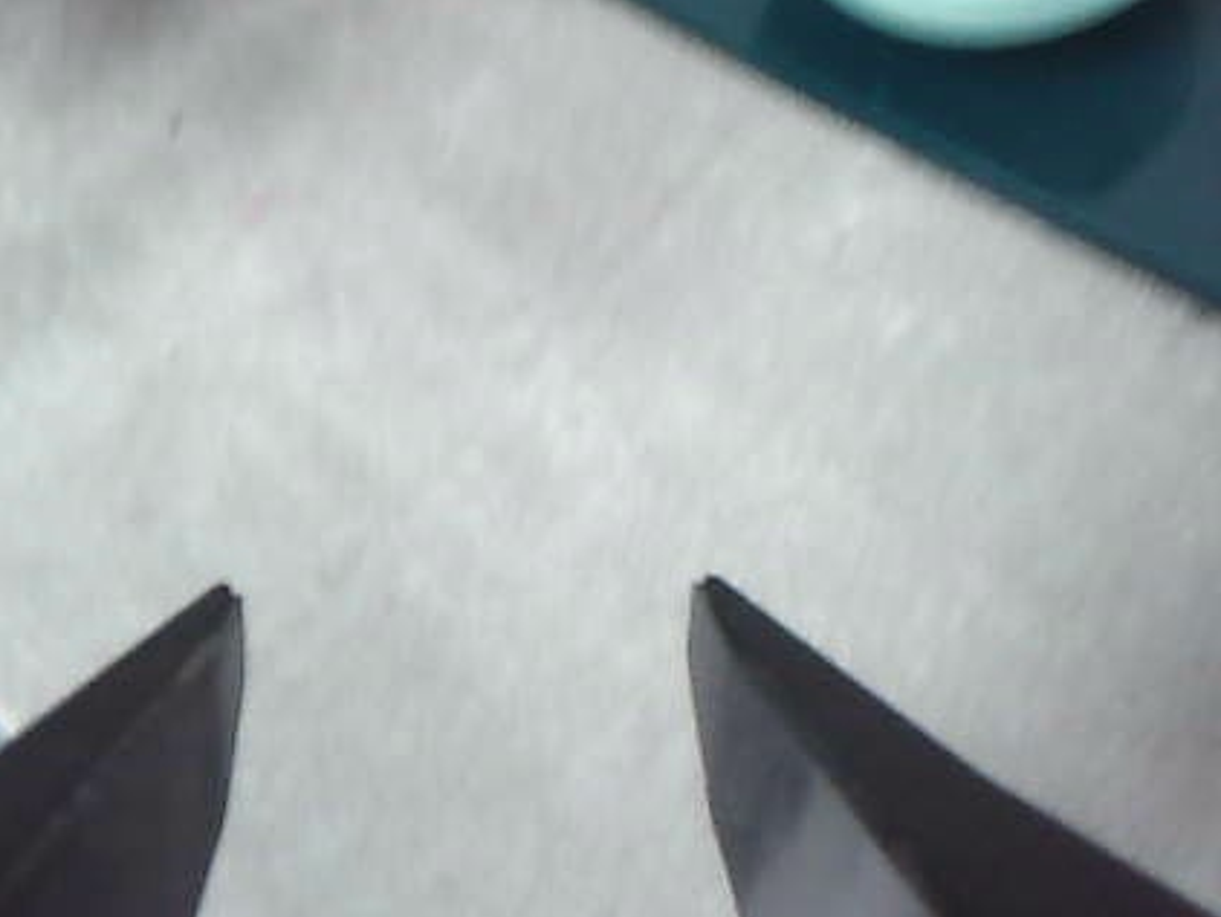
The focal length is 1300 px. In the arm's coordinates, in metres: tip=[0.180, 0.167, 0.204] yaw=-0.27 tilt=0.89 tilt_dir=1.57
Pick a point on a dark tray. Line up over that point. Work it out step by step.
Dark tray: at (1219, 175)
Where the gripper would land: (715, 832)
Gap right in the picture ≈ 0.127 m
Gap up in the picture ≈ 0.140 m
Picture right, in the arm's axes = (cos(yaw), sin(yaw)) = (cos(-0.27), sin(-0.27)) = (0.964, -0.267)
Picture up, in the arm's axes = (-sin(yaw), cos(yaw)) = (0.267, 0.964)
Move = gap right × picture right + gap up × picture up = 0.127 × (0.964, -0.267) + 0.140 × (0.267, 0.964) = (0.160, 0.101) m
Target = tip + move = (0.180, 0.167) + (0.160, 0.101) = (0.340, 0.268) m
Length of the move = √(0.160² + 0.101²) = 0.189 m
Lined up to begin with (within 0.02 m)? 0.189 ≥ 0.02, so no
